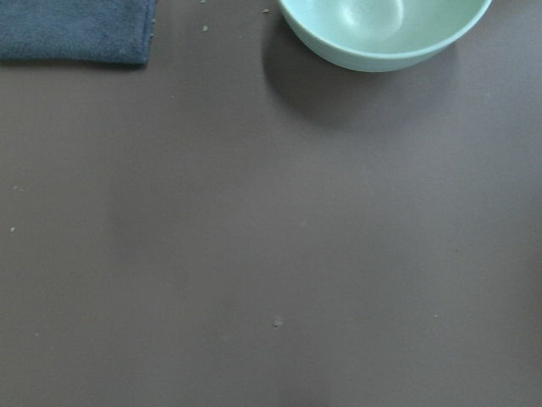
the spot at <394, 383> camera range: 0.247 metres.
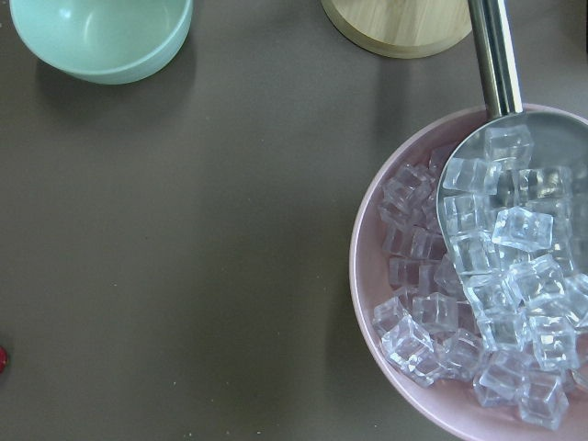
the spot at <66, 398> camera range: 0.328 metres.
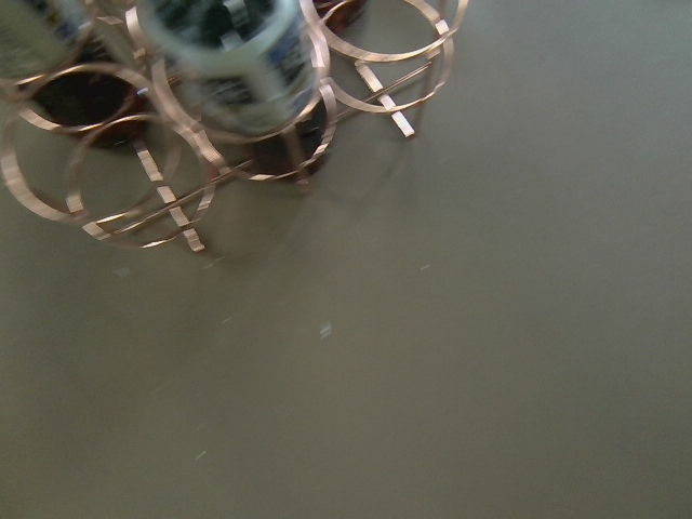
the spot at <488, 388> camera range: 0.336 metres.
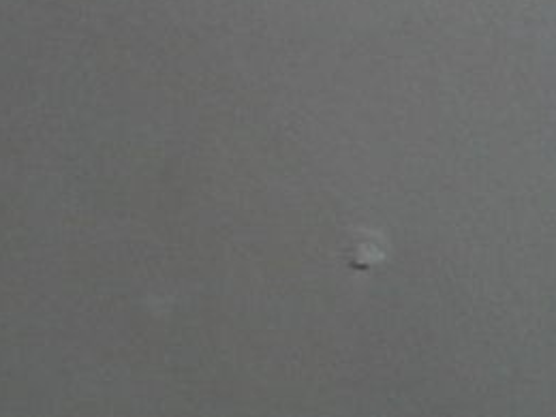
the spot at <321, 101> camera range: 0.166 metres.
